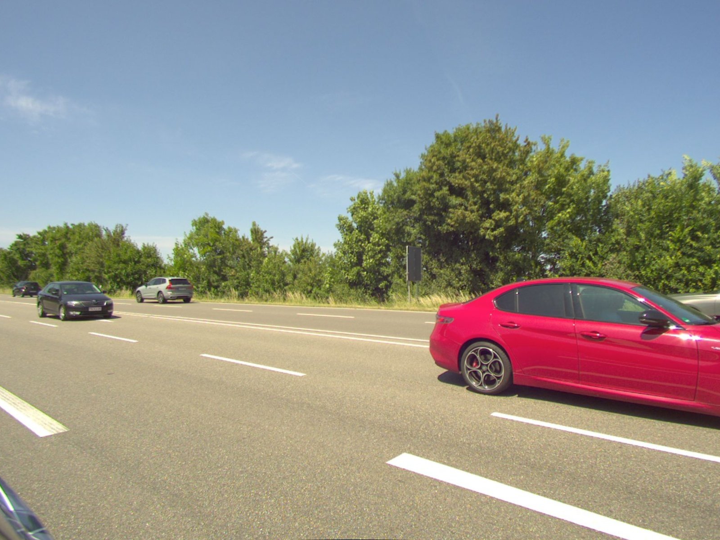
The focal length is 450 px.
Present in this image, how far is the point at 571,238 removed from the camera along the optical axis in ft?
64.3

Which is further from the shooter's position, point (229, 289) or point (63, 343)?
point (229, 289)

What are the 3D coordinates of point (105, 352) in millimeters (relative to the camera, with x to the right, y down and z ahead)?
(-5342, 1671, 9376)

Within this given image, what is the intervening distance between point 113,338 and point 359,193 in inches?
741

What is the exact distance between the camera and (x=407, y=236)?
25511 mm

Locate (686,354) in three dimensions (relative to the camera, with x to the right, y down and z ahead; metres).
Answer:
(3.30, 0.83, 4.56)

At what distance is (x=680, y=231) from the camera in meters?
17.1

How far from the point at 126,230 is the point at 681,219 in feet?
171

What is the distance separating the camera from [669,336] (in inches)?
177

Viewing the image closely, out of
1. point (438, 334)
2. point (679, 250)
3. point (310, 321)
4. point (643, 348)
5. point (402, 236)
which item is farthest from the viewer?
point (402, 236)

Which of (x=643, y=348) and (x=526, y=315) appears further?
(x=526, y=315)

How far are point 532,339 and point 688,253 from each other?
602 inches

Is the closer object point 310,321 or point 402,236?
point 310,321

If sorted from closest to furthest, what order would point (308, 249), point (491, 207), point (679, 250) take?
point (679, 250), point (491, 207), point (308, 249)

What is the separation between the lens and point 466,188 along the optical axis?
21280 mm

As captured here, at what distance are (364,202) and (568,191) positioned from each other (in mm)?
12032

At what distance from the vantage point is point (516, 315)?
550 cm

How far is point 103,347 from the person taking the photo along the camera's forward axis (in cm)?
1003

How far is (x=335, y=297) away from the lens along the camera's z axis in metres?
27.1

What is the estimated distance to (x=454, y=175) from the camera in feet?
71.1

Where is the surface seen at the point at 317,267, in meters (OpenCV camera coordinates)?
(-3.07, -0.22, 32.76)

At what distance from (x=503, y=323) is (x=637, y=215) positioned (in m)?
17.2

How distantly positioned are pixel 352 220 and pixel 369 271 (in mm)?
4485
